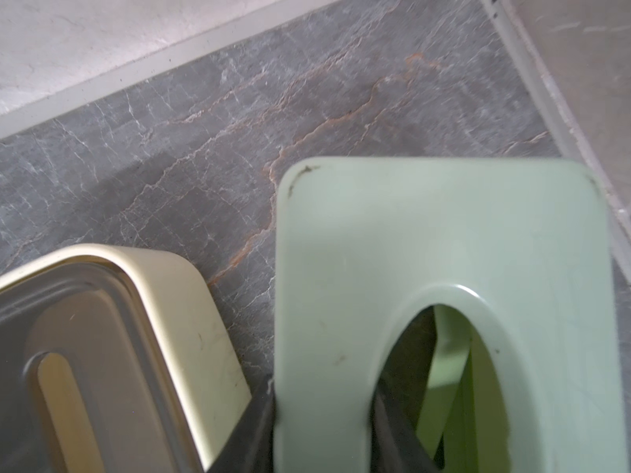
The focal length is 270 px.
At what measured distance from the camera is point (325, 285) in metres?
0.08

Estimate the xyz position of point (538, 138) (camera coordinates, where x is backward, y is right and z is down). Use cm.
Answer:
(-19.9, 17.3, -7.1)

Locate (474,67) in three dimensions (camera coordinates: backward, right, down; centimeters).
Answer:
(-20.9, 12.8, -12.7)

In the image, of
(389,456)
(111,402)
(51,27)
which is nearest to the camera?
(389,456)

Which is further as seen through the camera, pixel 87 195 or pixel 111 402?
pixel 87 195

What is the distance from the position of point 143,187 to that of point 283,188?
172 mm

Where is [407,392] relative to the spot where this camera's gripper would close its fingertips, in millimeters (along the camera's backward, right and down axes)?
(-71, 54, 42)

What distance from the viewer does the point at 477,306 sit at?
82 mm

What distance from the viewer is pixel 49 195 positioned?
21.1cm

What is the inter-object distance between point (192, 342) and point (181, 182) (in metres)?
0.12

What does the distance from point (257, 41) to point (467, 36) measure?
0.564 feet

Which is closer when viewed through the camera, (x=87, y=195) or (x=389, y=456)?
(x=389, y=456)

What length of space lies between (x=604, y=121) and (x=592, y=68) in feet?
0.14

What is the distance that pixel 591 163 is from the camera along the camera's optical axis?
0.22 m

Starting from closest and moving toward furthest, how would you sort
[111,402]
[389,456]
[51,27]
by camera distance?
[389,456]
[111,402]
[51,27]

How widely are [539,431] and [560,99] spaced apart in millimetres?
248

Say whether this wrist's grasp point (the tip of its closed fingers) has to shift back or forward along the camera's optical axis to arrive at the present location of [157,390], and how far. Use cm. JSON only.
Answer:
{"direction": "forward", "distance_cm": 2.6}

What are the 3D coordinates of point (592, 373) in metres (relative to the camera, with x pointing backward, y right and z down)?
(-0.079, 0.086, 0.040)

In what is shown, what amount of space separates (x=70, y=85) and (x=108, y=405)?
0.776ft

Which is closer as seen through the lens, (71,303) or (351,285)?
(351,285)

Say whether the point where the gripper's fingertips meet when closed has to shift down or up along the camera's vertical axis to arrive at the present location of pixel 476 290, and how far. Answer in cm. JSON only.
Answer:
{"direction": "up", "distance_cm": 3.5}

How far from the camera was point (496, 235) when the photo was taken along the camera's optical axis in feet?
0.28

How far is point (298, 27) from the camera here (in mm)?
221

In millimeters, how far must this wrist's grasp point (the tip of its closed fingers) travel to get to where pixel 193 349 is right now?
74

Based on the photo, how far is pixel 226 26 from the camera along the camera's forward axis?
226 millimetres

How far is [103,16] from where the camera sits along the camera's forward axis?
0.666ft

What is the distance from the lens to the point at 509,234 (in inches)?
3.32
